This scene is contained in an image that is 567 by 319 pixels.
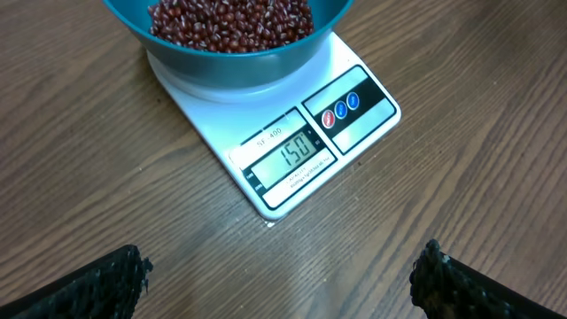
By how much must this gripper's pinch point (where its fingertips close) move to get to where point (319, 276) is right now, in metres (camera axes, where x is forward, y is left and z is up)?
(0.120, -0.027, -0.054)

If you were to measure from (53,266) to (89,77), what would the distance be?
15.6cm

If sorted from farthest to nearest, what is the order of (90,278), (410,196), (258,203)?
(410,196), (258,203), (90,278)

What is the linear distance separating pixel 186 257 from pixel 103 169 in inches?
3.81

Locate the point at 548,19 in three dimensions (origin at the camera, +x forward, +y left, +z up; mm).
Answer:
(326, -301, 161)

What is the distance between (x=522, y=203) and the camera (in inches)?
9.83

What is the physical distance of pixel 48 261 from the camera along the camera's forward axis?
201mm

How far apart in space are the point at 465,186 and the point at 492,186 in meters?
0.026

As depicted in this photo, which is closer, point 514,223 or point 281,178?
point 281,178

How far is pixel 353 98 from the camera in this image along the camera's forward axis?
24.5cm

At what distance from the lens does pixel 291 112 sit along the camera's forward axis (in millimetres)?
233

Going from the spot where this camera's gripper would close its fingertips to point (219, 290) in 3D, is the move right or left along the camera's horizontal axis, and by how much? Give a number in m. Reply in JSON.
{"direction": "left", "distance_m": 0.046}

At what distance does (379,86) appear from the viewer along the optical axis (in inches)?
9.95

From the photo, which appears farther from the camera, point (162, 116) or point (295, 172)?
point (162, 116)

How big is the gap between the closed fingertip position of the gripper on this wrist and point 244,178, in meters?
0.125

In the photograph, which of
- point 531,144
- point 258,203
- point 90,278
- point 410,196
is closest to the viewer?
point 90,278

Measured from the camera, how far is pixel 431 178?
0.249 m

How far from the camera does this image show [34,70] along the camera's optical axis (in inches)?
9.74

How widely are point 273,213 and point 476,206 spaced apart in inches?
6.91

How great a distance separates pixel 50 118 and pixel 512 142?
0.410m

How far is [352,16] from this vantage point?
300 millimetres

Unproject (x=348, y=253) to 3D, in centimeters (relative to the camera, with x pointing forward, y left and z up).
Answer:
(22.2, -4.9, -7.2)

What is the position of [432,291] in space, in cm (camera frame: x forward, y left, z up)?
(8.8, -4.6, -4.0)

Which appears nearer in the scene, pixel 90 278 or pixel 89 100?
pixel 90 278

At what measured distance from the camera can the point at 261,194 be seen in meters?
0.214

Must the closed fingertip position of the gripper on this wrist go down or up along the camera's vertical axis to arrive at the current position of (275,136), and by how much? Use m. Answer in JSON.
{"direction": "up", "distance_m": 0.052}

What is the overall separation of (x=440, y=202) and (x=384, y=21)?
0.193m
